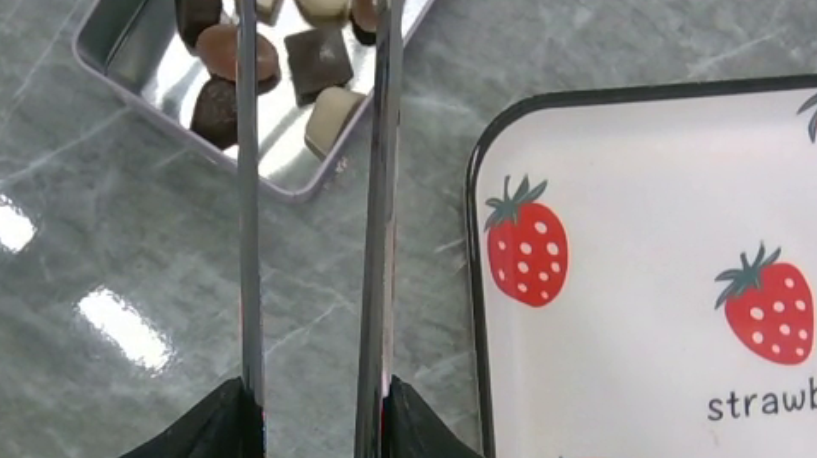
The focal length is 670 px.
Prompt: If this image were displayed mirrored, would the part of the strawberry-printed tray at (670, 240) show up on the left or right half? Answer in JSON.
Response: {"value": "left"}

Prompt: Scanning this image right to left, as in Arabic, would you reach the strawberry-printed tray at (670, 240) before or after the centre? Answer in JSON.
Response: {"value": "before"}

